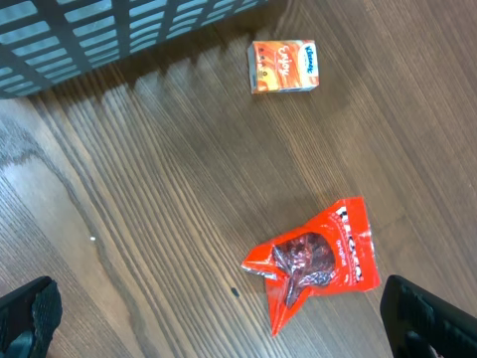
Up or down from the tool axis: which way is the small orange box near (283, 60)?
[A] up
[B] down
A
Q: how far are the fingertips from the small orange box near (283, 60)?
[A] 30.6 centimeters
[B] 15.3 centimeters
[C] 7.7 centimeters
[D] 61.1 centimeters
A
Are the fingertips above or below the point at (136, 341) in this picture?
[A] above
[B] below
A
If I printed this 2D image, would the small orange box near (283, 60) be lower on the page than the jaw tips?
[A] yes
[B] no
B
